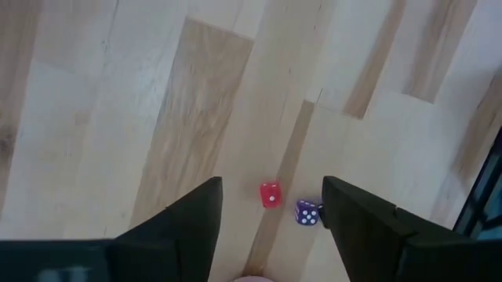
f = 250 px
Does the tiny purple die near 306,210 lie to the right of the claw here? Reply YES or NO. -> YES
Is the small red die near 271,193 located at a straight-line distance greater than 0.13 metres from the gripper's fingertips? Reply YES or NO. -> NO
